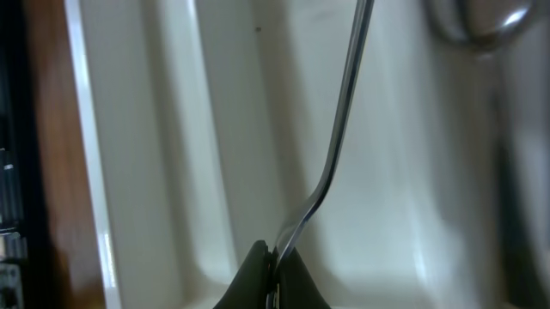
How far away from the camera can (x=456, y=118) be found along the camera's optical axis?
13.8 centimetres

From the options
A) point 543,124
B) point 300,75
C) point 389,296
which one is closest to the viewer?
point 543,124

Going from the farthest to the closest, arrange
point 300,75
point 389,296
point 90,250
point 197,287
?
point 90,250 → point 197,287 → point 300,75 → point 389,296

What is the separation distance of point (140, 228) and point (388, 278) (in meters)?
0.17

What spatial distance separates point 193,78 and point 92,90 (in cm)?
7.1

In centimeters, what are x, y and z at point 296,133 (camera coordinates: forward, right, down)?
(18.0, 1.5, -1.3)

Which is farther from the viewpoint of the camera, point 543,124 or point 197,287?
point 197,287

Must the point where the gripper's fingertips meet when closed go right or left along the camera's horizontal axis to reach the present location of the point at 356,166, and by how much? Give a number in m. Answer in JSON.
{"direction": "right", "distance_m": 0.049}

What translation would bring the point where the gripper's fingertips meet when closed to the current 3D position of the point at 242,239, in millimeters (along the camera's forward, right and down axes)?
(101, -21, 26)

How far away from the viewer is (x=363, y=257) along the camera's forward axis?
162mm

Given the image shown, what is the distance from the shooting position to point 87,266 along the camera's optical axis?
0.943 feet

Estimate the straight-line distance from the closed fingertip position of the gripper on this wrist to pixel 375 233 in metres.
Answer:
0.09

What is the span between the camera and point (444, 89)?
0.14m

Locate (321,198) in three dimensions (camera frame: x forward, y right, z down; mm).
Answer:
(172, 30, 28)

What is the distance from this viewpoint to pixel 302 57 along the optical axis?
178mm

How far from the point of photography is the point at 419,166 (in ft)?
0.48

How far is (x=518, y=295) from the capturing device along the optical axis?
127 mm

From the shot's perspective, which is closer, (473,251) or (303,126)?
(473,251)

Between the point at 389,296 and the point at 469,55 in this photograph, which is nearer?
the point at 469,55

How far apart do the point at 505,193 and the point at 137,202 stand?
0.736 ft

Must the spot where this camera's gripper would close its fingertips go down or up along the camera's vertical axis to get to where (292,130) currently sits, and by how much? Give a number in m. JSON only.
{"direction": "up", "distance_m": 0.049}

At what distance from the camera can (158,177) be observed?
8.76 inches

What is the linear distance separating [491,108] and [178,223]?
218mm

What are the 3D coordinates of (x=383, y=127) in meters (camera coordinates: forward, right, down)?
(0.155, 0.062, -0.014)

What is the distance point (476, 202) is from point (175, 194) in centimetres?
20.1

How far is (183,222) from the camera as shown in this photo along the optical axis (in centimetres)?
22.5

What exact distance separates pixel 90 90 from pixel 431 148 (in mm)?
219
